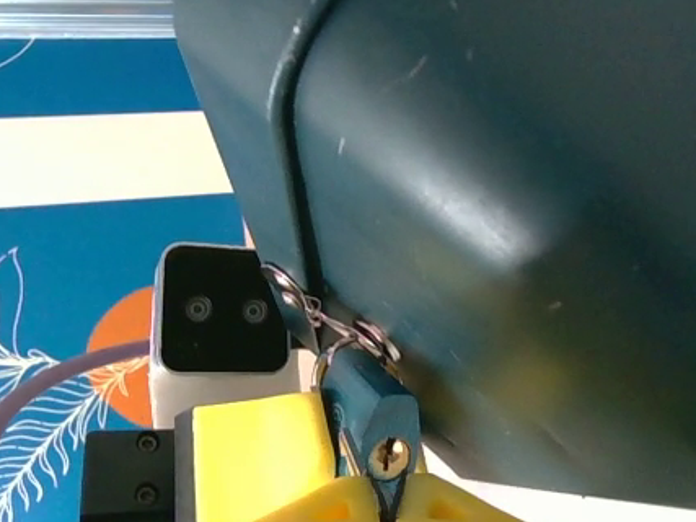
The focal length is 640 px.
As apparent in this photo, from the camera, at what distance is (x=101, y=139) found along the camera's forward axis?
781 millimetres

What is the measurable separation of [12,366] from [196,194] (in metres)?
0.28

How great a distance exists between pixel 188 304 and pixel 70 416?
58.9 centimetres

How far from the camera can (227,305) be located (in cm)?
21.0

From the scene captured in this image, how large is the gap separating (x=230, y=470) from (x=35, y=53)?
804mm

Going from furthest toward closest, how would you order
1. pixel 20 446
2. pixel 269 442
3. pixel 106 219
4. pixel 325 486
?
pixel 106 219, pixel 20 446, pixel 269 442, pixel 325 486

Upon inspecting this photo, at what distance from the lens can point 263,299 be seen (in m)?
0.21

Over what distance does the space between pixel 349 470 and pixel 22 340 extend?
2.328ft

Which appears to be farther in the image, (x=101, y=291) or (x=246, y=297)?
(x=101, y=291)

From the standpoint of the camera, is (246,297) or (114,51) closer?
(246,297)

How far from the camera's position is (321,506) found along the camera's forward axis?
0.262 ft

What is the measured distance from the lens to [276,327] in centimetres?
21.1

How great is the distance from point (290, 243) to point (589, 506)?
0.869 ft

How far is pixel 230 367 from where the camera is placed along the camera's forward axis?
0.674 ft

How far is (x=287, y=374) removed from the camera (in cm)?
20.9

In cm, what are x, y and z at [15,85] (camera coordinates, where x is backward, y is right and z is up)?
(-77.5, -39.1, 20.6)

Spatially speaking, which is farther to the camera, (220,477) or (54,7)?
(54,7)

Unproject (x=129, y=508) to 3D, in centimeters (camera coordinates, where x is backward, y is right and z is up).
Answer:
(-17.1, -5.8, -6.6)

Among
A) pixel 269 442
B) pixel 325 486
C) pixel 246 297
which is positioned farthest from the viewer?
pixel 246 297

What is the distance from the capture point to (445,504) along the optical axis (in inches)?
3.16

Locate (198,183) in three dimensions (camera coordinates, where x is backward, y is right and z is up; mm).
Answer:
(-790, -181, 94)

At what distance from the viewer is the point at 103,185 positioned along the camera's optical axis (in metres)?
0.77

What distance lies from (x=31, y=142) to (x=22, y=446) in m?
0.34
